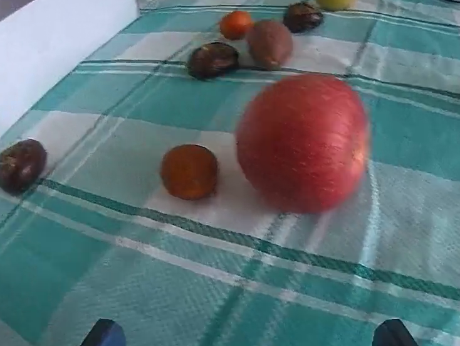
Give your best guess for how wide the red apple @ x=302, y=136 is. 6.0 cm
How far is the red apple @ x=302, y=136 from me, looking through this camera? 15.3 cm
